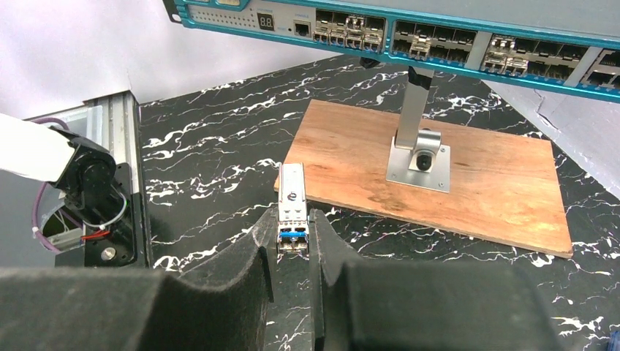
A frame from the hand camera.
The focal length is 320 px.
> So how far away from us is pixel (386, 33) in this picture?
Roughly 24.8 cm.
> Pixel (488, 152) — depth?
Roughly 53.9 cm.
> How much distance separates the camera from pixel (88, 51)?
Roughly 59.0 cm.
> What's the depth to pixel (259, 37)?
Roughly 29.6 cm.
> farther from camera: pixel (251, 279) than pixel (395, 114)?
No.
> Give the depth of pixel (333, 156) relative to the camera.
Roughly 54.3 cm.
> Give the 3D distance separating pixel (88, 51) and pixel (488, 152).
Roughly 75.0 cm.
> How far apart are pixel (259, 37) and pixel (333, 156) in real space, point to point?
Roughly 27.8 cm.
